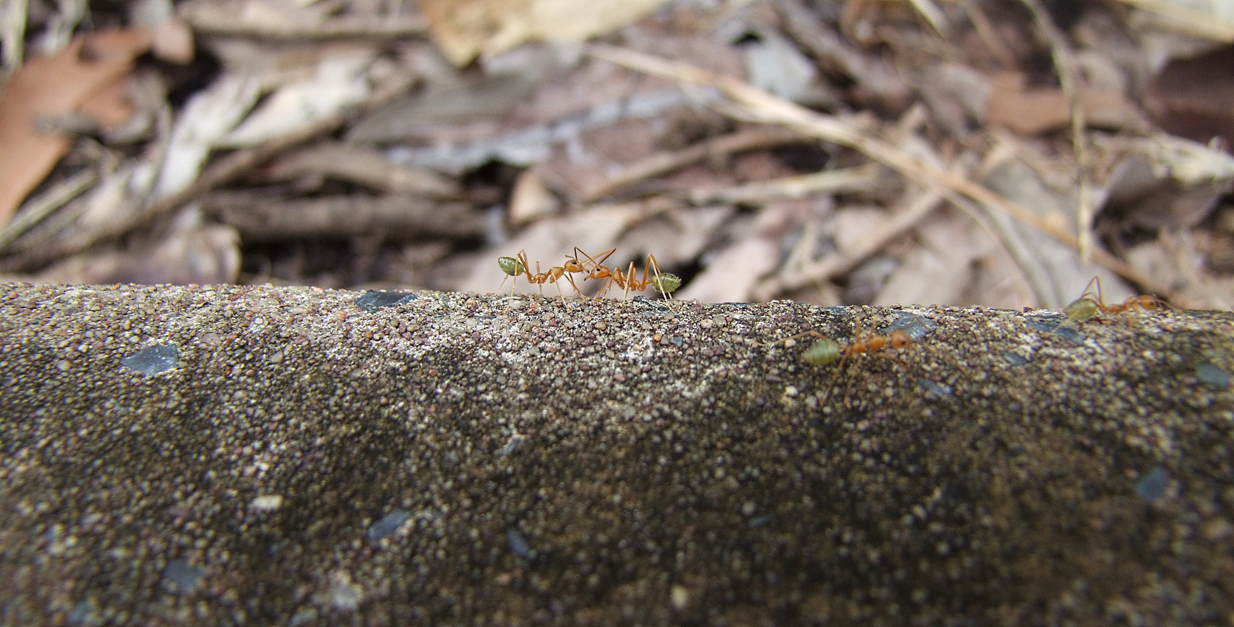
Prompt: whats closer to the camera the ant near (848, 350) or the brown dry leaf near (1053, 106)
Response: The ant

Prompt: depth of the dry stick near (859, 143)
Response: ~12.3 centimeters

